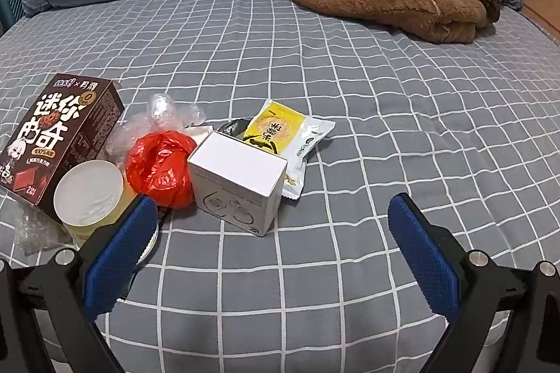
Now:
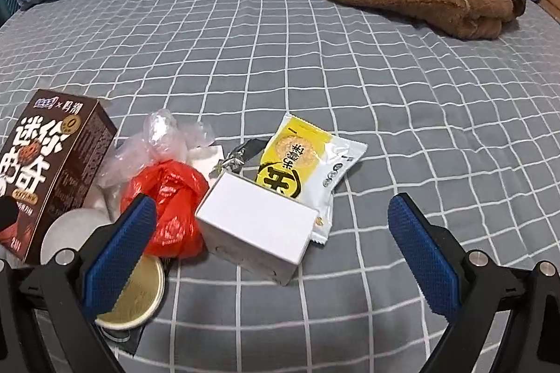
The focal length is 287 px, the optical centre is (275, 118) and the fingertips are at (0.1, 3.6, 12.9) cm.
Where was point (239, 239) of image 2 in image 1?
[224, 180]
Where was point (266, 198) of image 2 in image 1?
[250, 150]
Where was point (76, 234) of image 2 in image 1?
[88, 182]
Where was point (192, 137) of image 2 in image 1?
[187, 117]
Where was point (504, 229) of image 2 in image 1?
[469, 200]
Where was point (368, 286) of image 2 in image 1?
[336, 238]
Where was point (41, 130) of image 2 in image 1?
[60, 103]
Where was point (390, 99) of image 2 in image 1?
[361, 91]
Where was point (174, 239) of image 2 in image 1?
[169, 186]
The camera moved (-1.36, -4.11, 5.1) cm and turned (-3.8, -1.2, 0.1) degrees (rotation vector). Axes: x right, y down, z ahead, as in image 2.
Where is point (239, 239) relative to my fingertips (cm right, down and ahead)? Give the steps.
In image 1: (224, 180)
Lens distortion: too large to triangulate
Depth ~ 16.0 cm
Right of the camera ~ -2.2 cm
Down from the camera ~ 7.3 cm
Offset = (right, down, depth) - fingertips = (-2.2, 7.3, 16.0) - (0.1, 3.6, 12.9) = (-2.3, 3.7, 3.1) cm
Between the fingers? no
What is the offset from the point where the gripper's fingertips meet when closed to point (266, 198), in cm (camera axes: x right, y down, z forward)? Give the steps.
In image 1: (250, 150)
Lens distortion: small
With the camera's turn undone = (250, 150) rotated by (3.8, 1.2, -0.1) degrees = (256, 131)
Disparity in y = 131 - 198 = -67 px
Pixels from centre = 131 - 118 = 13 px
Depth = (focal length * move down - pixels from centre * move ahead) / disparity = (287 * (-4.11) - 13 * 5.1) / (-67) = (-1179.57 - 66.3) / (-67) = -1245.87 / (-67) = 18.6 cm
Right of the camera ~ -0.6 cm
Down from the camera ~ 5.4 cm
Offset = (right, down, depth) - fingertips = (-0.6, 5.4, 18.6) - (0.1, 3.6, 12.9) = (-0.7, 1.8, 5.7) cm
Between the fingers? no
